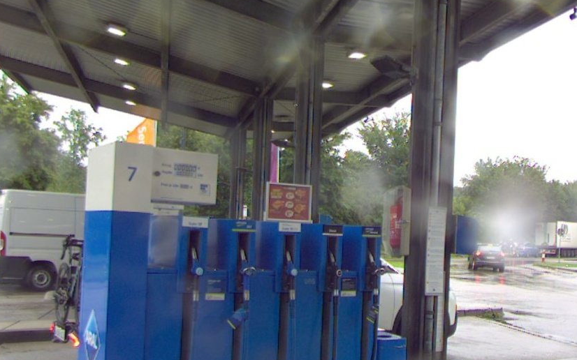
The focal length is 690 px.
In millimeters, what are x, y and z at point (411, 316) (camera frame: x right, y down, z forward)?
(1146, 1223, 6301)

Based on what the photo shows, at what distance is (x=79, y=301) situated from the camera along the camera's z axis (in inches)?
187

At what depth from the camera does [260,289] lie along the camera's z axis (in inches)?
205

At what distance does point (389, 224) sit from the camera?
633 cm

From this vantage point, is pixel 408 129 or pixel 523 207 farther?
pixel 523 207

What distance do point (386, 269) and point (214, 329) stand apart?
3737mm

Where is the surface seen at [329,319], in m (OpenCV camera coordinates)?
(0.33, 1.08, 5.44)

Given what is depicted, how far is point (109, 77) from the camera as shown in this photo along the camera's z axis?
21.4 meters

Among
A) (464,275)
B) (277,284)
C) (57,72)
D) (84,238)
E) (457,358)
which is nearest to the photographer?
(84,238)

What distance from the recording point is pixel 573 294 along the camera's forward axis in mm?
18530

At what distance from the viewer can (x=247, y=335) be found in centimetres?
513

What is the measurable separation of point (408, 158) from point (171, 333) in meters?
2.80

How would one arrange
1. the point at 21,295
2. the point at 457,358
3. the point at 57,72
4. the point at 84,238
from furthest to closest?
the point at 57,72
the point at 21,295
the point at 457,358
the point at 84,238

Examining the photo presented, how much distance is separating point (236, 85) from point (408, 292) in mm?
12228

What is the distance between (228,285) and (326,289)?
2.91 ft

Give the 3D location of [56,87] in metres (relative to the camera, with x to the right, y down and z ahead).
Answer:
(-8.08, -3.07, 24.58)

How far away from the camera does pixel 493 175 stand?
7520 cm

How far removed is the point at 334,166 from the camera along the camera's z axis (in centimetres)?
5296

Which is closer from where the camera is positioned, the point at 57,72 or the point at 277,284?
the point at 277,284

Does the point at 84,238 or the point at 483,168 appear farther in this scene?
the point at 483,168

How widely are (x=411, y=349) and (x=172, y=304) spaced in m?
2.52

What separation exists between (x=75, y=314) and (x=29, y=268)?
13.2 m

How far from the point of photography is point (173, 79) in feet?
65.2
